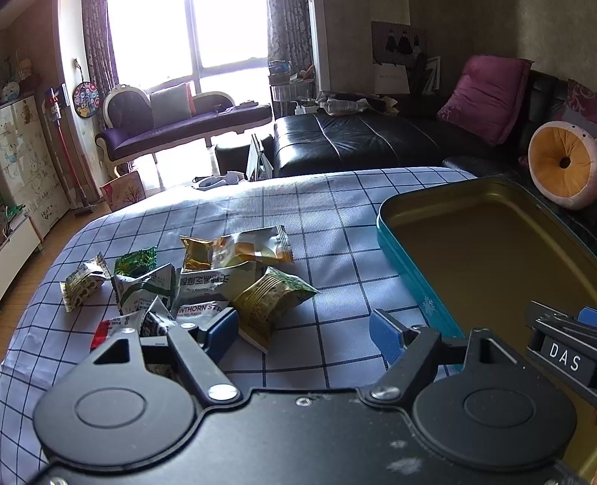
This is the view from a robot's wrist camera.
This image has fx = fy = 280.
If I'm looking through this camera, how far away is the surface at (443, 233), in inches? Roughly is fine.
10 inches

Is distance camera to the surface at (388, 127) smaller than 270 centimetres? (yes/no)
yes

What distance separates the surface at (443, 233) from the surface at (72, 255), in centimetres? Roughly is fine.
46 centimetres

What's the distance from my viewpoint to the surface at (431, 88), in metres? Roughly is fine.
1.77 metres

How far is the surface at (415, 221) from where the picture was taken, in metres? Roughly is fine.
0.28 metres

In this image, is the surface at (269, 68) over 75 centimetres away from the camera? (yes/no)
yes

